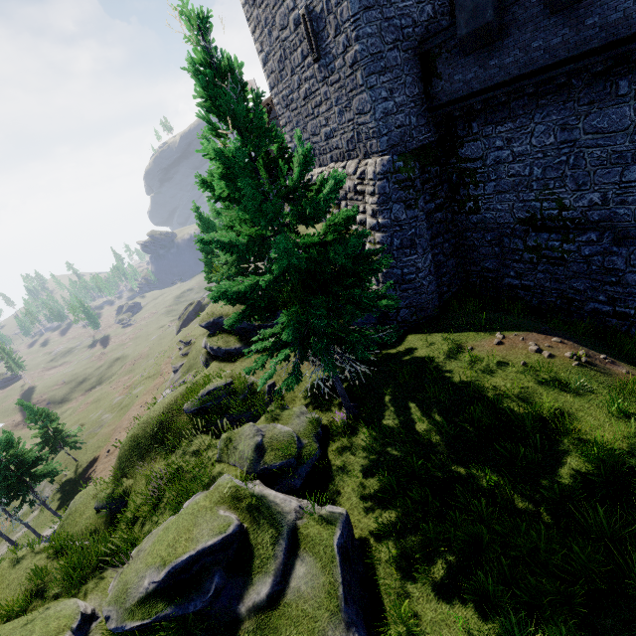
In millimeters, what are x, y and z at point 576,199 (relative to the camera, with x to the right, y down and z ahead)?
(10195, -4677, 12523)

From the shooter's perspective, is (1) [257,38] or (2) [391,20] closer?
(2) [391,20]

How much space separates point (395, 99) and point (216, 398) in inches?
630

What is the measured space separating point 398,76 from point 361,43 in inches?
82.6

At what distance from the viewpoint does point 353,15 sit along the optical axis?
12508 mm

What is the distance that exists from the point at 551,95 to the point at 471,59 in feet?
11.0

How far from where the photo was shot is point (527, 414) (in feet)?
30.2

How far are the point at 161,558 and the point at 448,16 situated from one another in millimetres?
22438

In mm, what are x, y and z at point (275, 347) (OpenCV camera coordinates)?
(-1407, 977, 10594)

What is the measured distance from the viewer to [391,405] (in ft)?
39.8

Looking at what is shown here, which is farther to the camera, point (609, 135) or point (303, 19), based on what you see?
point (303, 19)

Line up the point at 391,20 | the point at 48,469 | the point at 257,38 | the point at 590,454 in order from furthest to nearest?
the point at 48,469 → the point at 257,38 → the point at 391,20 → the point at 590,454

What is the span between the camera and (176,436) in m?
15.0

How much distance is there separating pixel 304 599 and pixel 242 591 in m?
1.47

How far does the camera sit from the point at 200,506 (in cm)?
898

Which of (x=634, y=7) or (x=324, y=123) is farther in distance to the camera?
(x=324, y=123)

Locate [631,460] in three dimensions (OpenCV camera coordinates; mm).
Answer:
(7260, 3302, 7363)

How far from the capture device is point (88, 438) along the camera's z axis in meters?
48.5

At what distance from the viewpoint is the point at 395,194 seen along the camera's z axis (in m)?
14.5

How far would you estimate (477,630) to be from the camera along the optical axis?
5957mm

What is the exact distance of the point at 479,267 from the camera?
55.8 feet

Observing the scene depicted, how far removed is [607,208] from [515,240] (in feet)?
11.4

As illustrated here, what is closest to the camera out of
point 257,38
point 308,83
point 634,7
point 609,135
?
point 634,7
